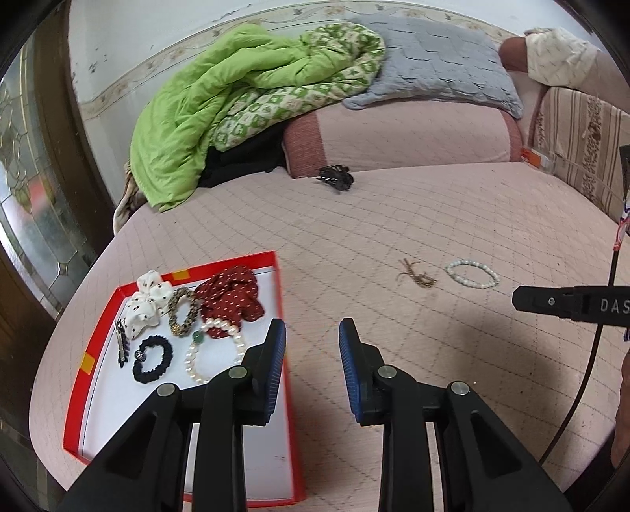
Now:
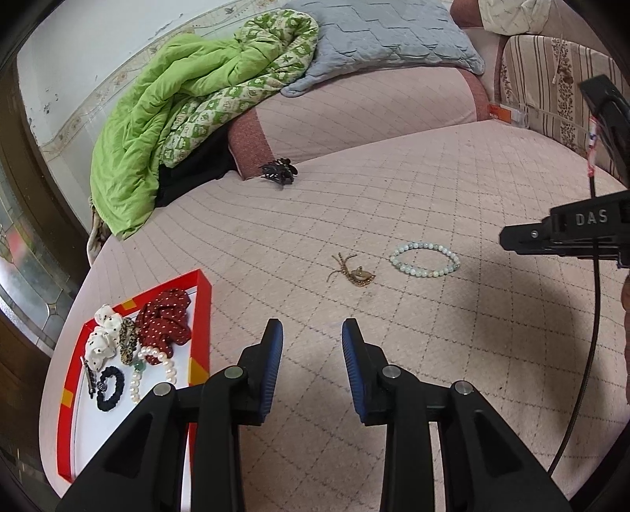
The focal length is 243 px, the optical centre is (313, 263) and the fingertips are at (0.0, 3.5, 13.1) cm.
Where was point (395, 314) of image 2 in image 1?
[454, 312]
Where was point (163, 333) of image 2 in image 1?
[240, 306]
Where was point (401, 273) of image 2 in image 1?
[456, 282]
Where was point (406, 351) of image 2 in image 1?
[463, 342]
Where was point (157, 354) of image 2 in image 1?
[227, 327]
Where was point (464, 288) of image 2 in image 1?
[502, 299]
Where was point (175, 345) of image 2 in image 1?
[243, 321]
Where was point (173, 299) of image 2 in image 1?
[248, 275]
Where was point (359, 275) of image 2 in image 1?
[425, 279]
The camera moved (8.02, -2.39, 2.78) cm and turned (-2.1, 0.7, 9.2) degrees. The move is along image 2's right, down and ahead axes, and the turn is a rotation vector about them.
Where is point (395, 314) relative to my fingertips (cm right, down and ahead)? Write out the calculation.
In image 1: (454, 312)
Lens distortion: too large to triangulate
Estimated depth ≈ 19.4 cm
Right of the camera ≈ 7.0 cm
Down from the camera ≈ 4.2 cm
Offset = (right, down, depth) − fingertips = (7.0, 4.2, 19.4) − (0.0, 3.5, 13.1) = (7.0, 0.7, 6.3) cm
Between the fingers? no
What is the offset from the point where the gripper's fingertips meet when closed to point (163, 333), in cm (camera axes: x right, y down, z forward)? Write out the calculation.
In image 1: (240, 306)
Lens distortion: too large to triangulate
Estimated depth ≈ 19.5 cm
Right of the camera ≈ -14.5 cm
Down from the camera ≈ 6.7 cm
Offset = (right, down, depth) − fingertips = (-14.5, 6.7, 19.5) − (0.0, 3.5, 13.1) = (-14.5, 3.2, 6.4) cm
Between the fingers? no
